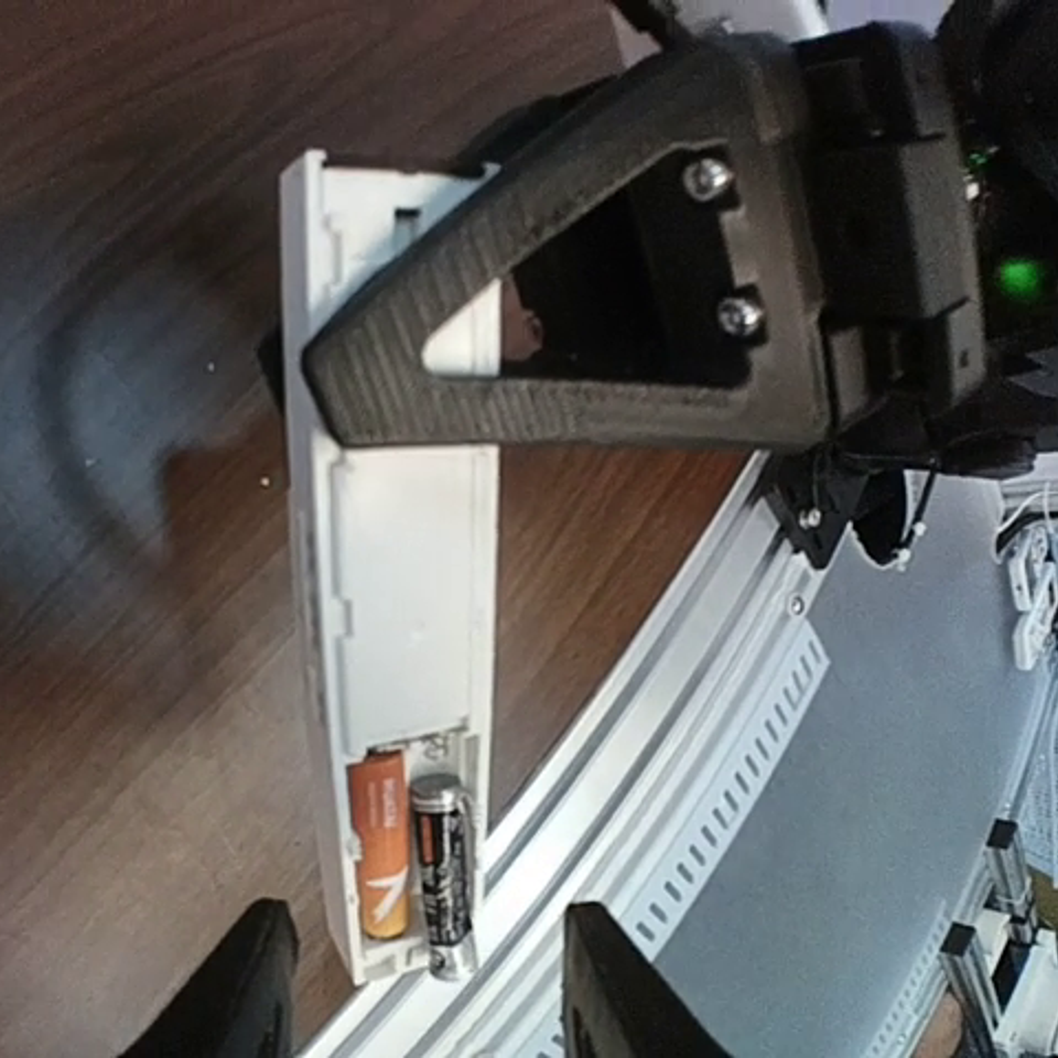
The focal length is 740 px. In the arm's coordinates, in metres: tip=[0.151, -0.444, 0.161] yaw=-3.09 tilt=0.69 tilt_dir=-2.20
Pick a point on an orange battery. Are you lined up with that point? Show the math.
Orange battery: pixel (373, 781)
Going straight down, the gripper lands at: (339, 864)
Offset right in the picture ≈ 0.003 m
Offset up in the picture ≈ 0.017 m
Picture right, in the arm's axes = (cos(yaw), sin(yaw)) = (cos(-3.09), sin(-3.09)) = (-0.999, -0.052)
Picture up, in the arm's axes = (-sin(yaw), cos(yaw)) = (0.052, -0.999)
Move = offset right · picture right + offset up · picture up = 0.003 · (-0.999, -0.052) + 0.017 · (0.052, -0.999) = (-0.002, -0.017) m
New position = tip + move = (0.151, -0.444) + (-0.002, -0.017) = (0.149, -0.461) m
Length of the move = √((-0.002)² + (-0.017)²) = 0.017 m
Lined up (within 0.02 m)? 0.017 < 0.02, so yes
